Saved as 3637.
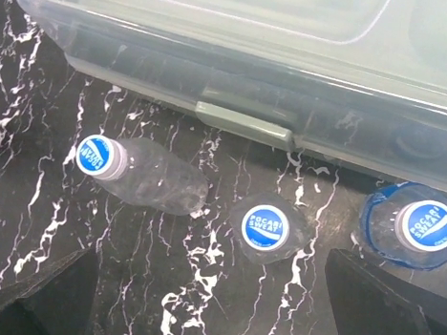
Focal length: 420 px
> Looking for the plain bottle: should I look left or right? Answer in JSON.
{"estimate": "left"}
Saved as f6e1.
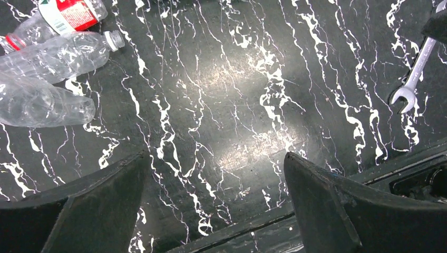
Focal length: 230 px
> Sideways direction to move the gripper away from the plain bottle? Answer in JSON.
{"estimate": "right"}
